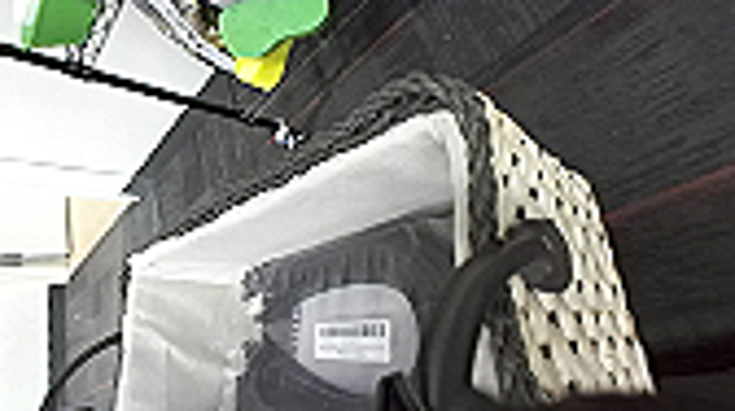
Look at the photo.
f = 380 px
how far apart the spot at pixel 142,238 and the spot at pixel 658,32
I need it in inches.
Roughly 80.3 inches.

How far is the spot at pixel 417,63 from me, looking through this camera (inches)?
Roughly 34.8 inches.

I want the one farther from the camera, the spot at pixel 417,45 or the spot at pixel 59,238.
The spot at pixel 59,238.

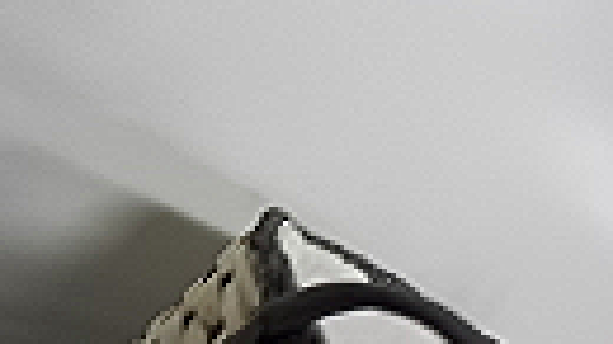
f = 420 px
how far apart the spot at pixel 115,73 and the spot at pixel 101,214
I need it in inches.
Roughly 3.6 inches.

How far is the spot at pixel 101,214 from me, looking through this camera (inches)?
Roughly 10.6 inches.

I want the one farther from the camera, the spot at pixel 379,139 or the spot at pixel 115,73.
The spot at pixel 379,139.

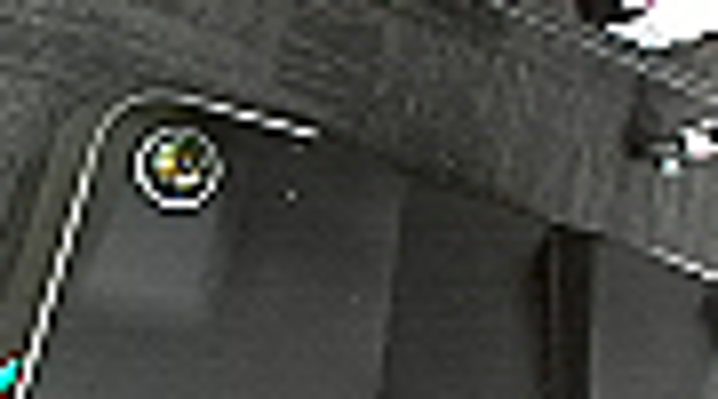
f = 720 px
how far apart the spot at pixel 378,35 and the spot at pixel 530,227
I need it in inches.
Roughly 13.0 inches.

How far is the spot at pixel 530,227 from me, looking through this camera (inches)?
Roughly 25.5 inches.

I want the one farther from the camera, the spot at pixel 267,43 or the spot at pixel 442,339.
The spot at pixel 267,43.

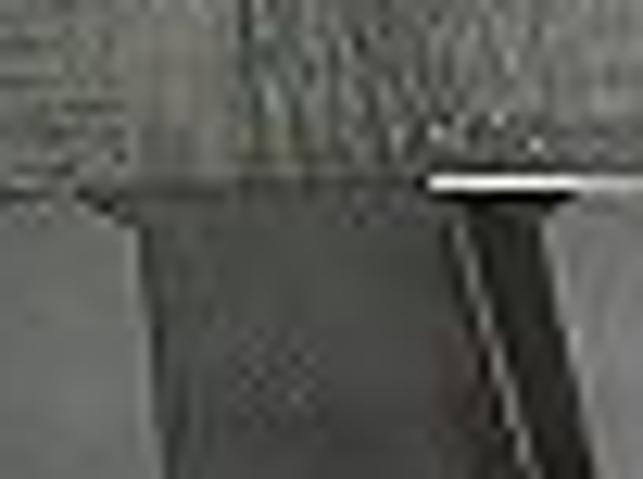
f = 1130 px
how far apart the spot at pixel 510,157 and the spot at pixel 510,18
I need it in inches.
Roughly 4.3 inches.

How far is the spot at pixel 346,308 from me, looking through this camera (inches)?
Roughly 20.9 inches.

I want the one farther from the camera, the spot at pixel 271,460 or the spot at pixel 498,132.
The spot at pixel 498,132.

